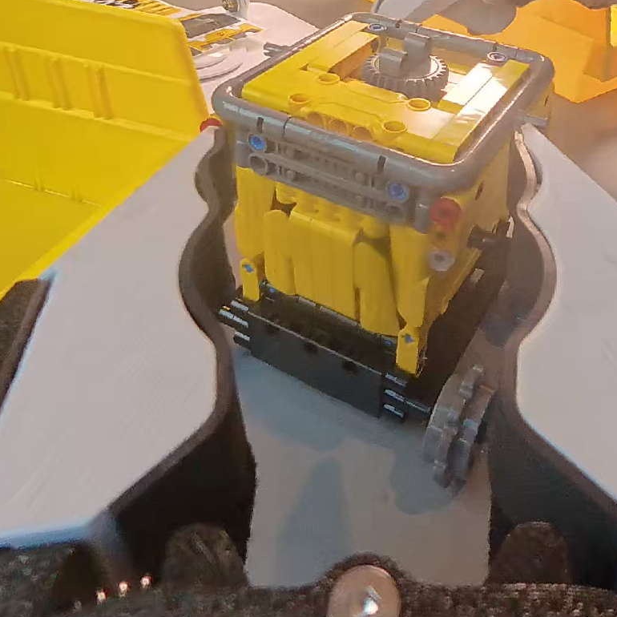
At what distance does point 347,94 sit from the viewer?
19.2cm

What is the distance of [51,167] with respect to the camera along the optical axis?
33.4 centimetres

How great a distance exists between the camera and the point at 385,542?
214 millimetres

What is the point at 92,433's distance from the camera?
0.08 metres
